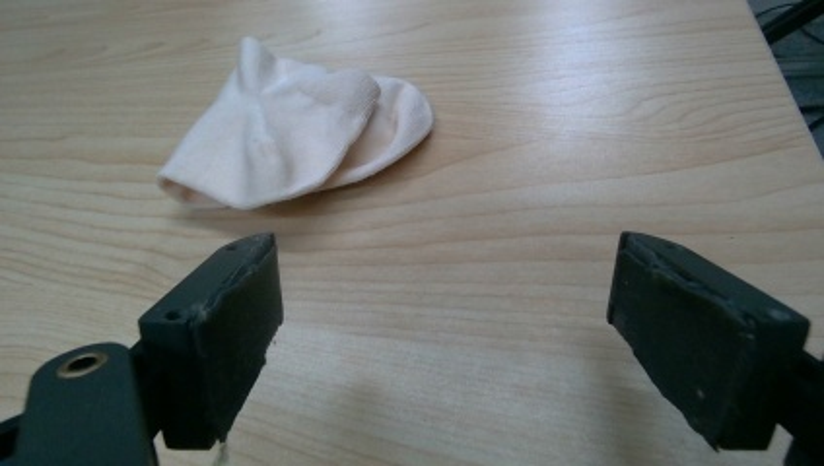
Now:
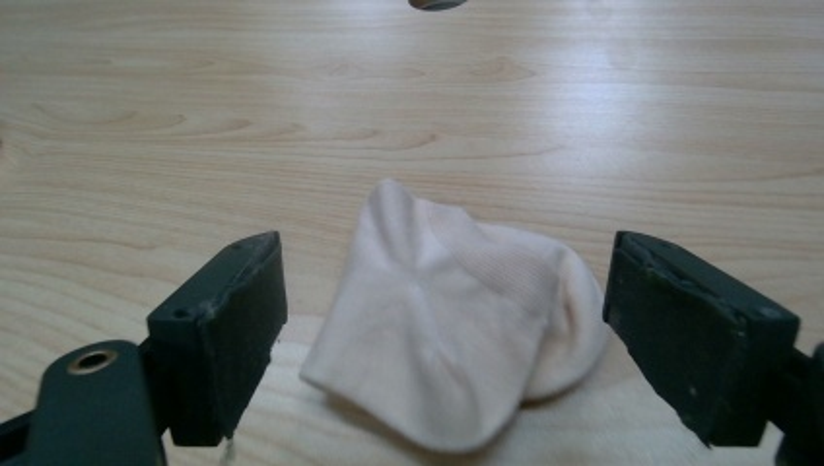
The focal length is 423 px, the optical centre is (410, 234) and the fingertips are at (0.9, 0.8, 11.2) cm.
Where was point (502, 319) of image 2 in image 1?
[328, 121]
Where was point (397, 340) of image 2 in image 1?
[236, 142]
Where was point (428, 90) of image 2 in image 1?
out of view
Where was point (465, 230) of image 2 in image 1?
[315, 72]
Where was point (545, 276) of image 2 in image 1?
[366, 84]
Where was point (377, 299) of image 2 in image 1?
[226, 118]
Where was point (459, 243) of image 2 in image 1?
[304, 78]
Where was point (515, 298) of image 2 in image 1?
[339, 103]
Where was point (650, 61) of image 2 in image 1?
out of view
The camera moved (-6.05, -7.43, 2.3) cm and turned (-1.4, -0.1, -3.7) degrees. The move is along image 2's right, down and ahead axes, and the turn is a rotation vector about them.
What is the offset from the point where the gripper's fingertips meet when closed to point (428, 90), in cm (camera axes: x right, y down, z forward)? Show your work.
Same point in image 1: out of view, so can't triangulate
Estimated depth ≈ 24.9 cm
Right of the camera = (x − centre x) × depth / focal length = (428 − 410) × 24.9 / 423 = 1.1 cm
Down from the camera = (y − centre y) × depth / focal length = (90 − 234) × 24.9 / 423 = -8.5 cm
From the fingertips = (right, down, depth) − fingertips = (1.1, -8.5, 24.9) − (0.9, 0.8, 11.2) = (0.2, -9.3, 13.7) cm
Would the fingertips close on that exact spot? no
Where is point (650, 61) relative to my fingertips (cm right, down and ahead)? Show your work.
Same point in image 1: out of view, so can't triangulate
Estimated depth ≈ 23.4 cm
Right of the camera ≈ 13.4 cm
Down from the camera ≈ -9.7 cm
From the fingertips = (right, down, depth) − fingertips = (13.4, -9.7, 23.4) − (0.9, 0.8, 11.2) = (12.5, -10.5, 12.2) cm
Would the fingertips close on that exact spot? no
